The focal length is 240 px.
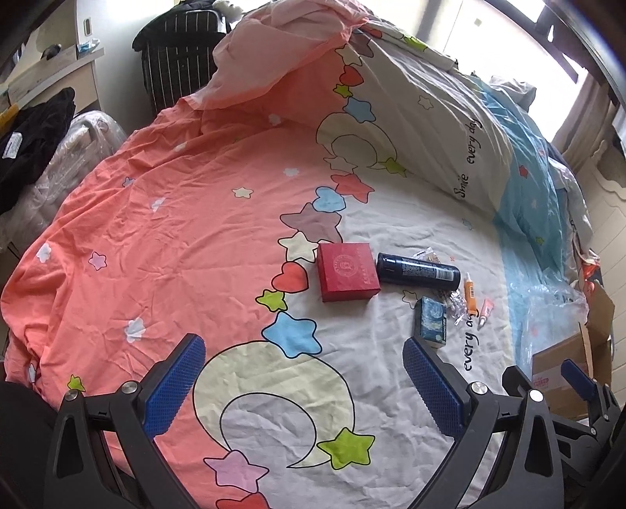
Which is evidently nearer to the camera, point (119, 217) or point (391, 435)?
point (391, 435)

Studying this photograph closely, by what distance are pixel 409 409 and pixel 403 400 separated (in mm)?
17

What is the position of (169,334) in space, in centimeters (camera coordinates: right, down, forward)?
(-16.0, 8.0, 24.9)

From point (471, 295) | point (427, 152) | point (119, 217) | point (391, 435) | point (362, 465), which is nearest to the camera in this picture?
point (362, 465)

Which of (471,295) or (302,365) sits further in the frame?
(471,295)

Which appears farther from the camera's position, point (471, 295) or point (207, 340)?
point (471, 295)

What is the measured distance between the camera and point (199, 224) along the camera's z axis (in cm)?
32.8

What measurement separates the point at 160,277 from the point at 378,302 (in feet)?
0.966

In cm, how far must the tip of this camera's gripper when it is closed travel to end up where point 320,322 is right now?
16.1

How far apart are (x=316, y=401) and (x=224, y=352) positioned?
0.117 metres

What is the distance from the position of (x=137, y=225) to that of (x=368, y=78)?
1.609 feet

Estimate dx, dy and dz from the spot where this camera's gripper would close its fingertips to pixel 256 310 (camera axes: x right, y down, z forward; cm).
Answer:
(-5.6, 1.7, 15.1)

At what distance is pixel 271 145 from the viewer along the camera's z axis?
442 millimetres

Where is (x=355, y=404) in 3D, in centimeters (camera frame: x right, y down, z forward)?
(6.0, 15.9, 24.3)

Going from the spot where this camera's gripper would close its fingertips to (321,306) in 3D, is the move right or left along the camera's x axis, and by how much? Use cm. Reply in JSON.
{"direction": "right", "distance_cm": 2.2}

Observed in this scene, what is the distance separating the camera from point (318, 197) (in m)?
0.393

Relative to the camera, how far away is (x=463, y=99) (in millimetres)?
354

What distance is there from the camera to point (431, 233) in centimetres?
39.9

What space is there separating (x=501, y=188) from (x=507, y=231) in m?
0.133

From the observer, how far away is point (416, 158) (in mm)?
439

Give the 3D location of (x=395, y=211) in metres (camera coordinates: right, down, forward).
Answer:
(0.169, -0.102, 0.412)

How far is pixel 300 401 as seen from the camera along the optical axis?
238mm

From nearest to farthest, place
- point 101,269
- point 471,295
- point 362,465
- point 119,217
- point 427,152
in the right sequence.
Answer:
point 362,465
point 101,269
point 119,217
point 471,295
point 427,152

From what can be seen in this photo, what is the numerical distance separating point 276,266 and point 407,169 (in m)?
0.386

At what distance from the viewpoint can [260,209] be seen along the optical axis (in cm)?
36.1

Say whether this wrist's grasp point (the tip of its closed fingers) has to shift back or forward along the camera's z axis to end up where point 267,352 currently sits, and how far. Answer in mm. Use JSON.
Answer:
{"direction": "forward", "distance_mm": 129}

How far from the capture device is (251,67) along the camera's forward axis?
1.093ft
